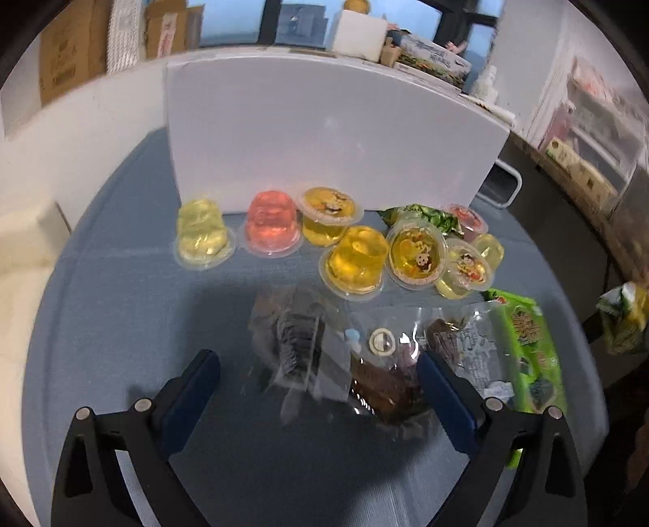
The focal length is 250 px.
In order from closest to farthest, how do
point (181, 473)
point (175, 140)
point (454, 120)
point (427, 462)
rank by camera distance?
1. point (181, 473)
2. point (427, 462)
3. point (175, 140)
4. point (454, 120)

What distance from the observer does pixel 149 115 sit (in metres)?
0.308

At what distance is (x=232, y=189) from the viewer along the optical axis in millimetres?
164

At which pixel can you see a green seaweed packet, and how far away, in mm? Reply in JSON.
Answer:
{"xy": [527, 345], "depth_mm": 135}

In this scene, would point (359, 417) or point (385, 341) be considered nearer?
point (359, 417)

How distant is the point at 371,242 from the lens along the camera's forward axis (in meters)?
0.147

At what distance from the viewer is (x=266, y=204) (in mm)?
150

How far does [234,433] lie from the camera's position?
9.5cm

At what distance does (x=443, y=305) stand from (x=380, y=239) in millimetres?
68

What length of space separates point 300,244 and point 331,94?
104 millimetres

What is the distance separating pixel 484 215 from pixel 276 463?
340 mm

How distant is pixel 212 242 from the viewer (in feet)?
0.479

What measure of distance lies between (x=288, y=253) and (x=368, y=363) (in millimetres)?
89

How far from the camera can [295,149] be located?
0.150 metres

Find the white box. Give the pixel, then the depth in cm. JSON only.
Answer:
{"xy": [325, 134], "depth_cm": 14.4}

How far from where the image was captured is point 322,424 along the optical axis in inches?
4.16

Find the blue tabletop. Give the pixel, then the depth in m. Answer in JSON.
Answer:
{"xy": [122, 308], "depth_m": 0.117}

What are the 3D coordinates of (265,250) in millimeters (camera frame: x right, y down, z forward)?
(-36, -20, 163)

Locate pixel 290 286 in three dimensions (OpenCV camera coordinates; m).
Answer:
(-0.018, 0.003, 0.150)

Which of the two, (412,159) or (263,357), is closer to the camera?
(263,357)
